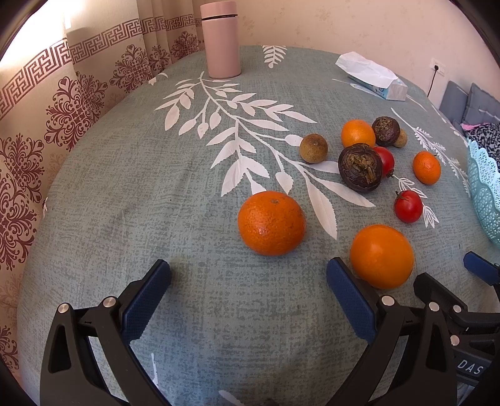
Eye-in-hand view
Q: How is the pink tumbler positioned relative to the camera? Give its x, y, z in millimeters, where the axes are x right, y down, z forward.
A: (-38, -270, 270)
